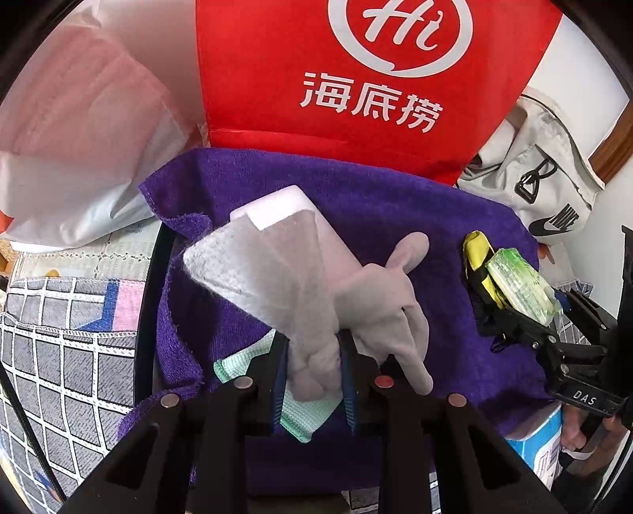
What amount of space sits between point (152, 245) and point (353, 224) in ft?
0.51

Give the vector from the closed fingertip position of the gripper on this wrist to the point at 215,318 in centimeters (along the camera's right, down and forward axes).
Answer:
(-5.9, -0.8, 0.7)

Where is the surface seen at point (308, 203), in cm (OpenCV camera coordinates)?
(-0.3, -4.6, 15.0)

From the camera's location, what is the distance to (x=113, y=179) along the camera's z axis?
10.8 cm

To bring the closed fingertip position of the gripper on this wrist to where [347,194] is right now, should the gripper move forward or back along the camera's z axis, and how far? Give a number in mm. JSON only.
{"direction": "forward", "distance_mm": 50}

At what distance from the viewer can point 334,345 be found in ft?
0.32

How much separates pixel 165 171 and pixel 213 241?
0.10 metres

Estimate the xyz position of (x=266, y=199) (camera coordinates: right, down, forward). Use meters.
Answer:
(-0.029, -0.047, 0.145)

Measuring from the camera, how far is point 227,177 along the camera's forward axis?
0.15 meters

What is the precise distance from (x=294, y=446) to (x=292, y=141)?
0.20 metres

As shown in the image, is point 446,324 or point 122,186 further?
point 446,324

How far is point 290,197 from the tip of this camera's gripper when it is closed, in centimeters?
8.6

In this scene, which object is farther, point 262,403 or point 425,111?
point 425,111

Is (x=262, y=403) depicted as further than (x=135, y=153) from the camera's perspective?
No

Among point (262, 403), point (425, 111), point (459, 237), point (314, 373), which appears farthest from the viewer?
point (459, 237)

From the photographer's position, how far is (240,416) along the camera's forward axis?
6.1 cm

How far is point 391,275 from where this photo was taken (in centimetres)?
11.1

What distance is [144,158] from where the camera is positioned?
0.12 m

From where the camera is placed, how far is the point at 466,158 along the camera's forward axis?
16.4 cm

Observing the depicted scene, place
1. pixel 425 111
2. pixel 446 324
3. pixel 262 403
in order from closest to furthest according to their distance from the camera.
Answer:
1. pixel 262 403
2. pixel 425 111
3. pixel 446 324

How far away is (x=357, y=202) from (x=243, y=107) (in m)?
0.11

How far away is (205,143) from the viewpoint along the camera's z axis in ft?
0.53

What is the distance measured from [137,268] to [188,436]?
0.14 metres

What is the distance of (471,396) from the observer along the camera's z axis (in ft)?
0.48

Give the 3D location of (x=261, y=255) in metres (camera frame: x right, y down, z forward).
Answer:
(-0.018, -0.007, 0.084)

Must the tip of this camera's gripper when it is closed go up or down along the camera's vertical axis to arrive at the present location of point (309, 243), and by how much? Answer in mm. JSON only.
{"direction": "up", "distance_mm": 46}

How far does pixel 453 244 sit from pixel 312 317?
0.563 ft
